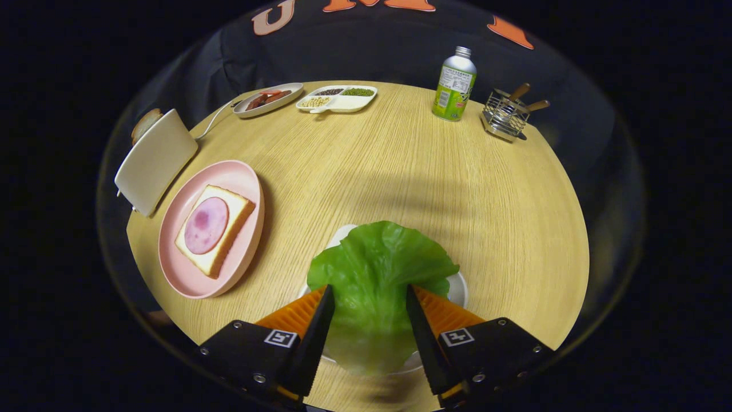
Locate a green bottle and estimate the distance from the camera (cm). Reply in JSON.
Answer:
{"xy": [454, 86], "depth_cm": 21.5}

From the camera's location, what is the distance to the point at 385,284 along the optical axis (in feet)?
0.433

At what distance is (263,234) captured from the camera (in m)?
0.188

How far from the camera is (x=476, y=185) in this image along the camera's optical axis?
22.1 cm

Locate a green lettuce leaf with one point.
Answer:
(380,257)

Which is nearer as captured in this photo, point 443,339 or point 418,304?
point 443,339

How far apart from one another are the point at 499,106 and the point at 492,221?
9.90 inches

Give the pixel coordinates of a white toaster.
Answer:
[155, 160]

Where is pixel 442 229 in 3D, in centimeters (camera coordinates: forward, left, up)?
(19.2, -7.6, -2.0)

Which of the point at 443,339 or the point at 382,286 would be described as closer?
the point at 443,339

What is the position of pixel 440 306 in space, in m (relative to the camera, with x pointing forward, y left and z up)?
(0.102, -0.044, -0.069)

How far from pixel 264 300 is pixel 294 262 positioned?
5.9cm

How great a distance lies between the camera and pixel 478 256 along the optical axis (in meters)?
0.175

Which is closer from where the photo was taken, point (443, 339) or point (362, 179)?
point (443, 339)

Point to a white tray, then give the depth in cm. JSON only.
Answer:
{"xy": [460, 289], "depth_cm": 14.3}

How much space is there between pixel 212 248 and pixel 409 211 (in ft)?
0.755

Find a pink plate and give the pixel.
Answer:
(189, 289)

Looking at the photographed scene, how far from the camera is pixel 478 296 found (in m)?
0.152

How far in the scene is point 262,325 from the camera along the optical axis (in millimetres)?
72

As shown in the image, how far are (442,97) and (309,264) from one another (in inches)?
14.03

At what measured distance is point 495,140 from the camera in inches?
10.65

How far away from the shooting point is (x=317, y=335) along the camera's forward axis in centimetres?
8.1
